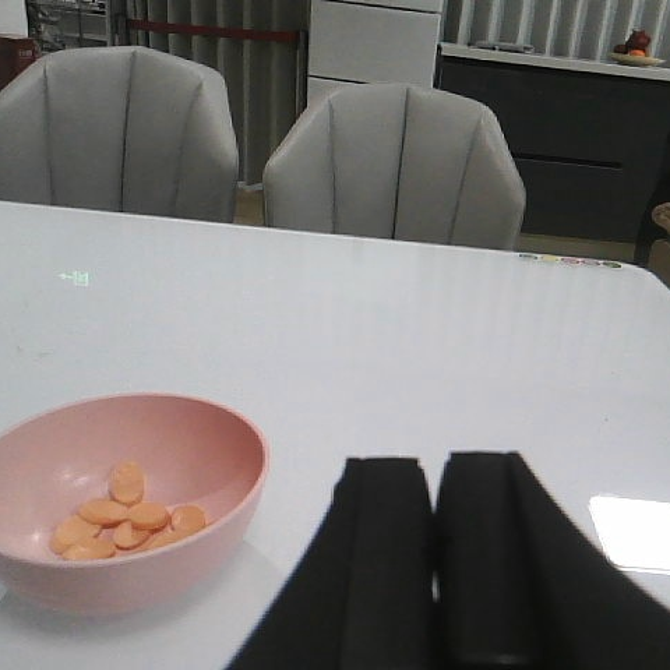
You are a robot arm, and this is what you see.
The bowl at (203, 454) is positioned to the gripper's left.
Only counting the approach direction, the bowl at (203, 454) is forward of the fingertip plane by 24.3cm.
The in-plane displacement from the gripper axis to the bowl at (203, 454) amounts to 12.7cm to the left and 13.9cm down.
